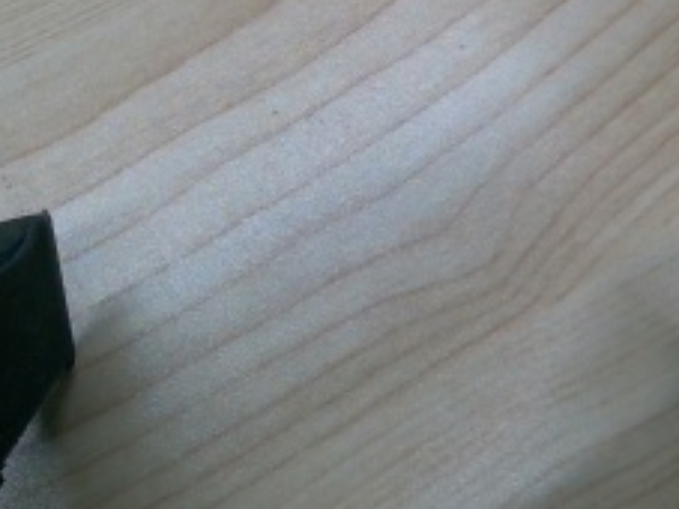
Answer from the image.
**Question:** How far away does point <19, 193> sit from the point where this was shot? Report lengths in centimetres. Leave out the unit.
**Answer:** 10.4

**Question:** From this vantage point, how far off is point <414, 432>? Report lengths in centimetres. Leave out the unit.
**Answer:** 9.1

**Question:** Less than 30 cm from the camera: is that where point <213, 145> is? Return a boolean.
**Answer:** true

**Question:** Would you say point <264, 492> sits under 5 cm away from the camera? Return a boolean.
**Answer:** false

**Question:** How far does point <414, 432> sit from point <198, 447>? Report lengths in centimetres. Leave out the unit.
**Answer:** 3.0

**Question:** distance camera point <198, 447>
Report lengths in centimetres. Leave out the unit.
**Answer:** 9.0

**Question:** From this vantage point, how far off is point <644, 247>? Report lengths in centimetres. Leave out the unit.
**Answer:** 10.1

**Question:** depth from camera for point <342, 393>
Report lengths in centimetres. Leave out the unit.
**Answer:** 9.3

